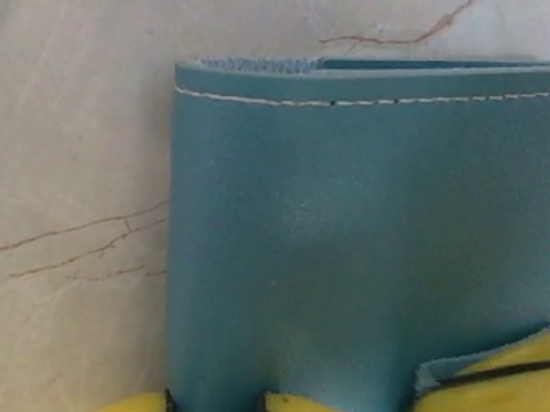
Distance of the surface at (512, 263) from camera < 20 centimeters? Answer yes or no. yes
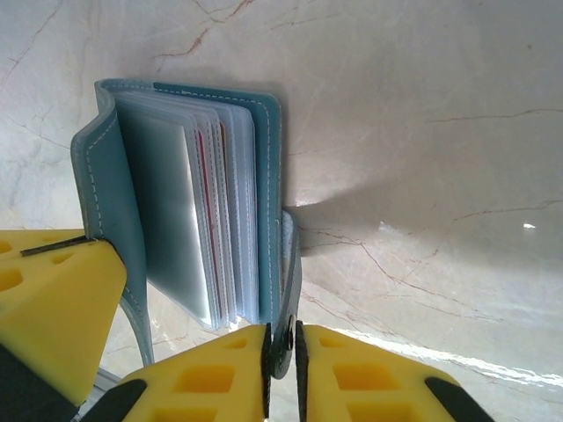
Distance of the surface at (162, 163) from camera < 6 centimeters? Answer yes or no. no
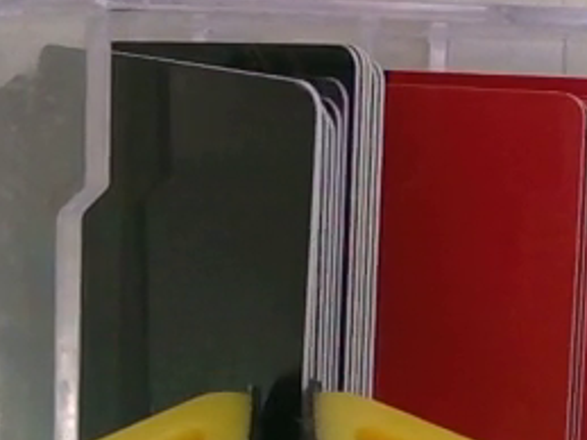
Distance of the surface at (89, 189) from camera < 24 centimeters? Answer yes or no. yes
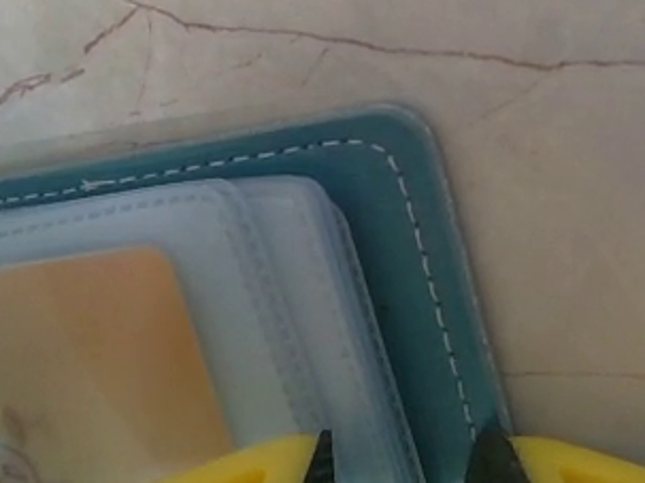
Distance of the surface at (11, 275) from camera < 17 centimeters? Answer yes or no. yes
